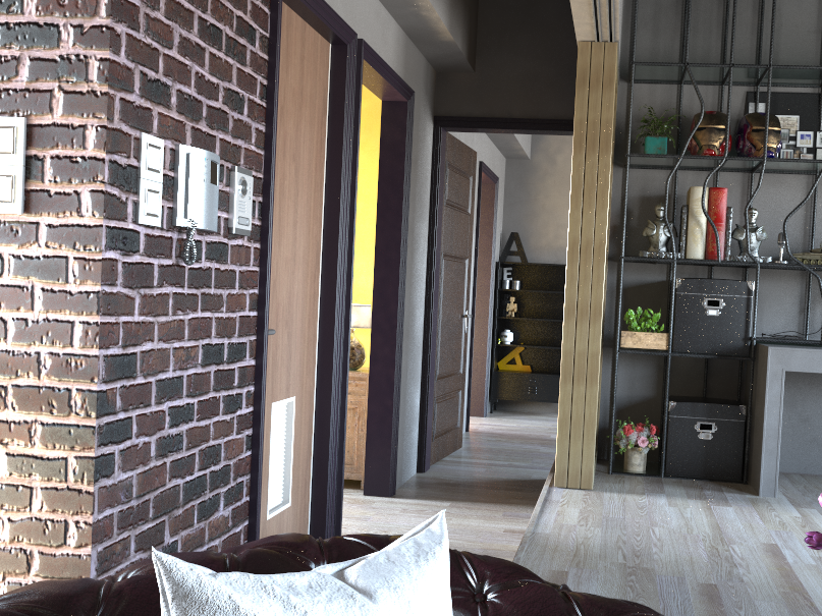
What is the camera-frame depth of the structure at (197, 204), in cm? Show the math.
Opposite edges: (194, 147), (192, 264)
True size parallel to the image plane ≈ 37.7 cm
Apparent size = √((194 - 192)² + (264 - 147)²) = 117 px
Focal length ≈ 900 px
Depth = focal length × true size / apparent size = 900 × 37.7 / 117 = 290.0 cm
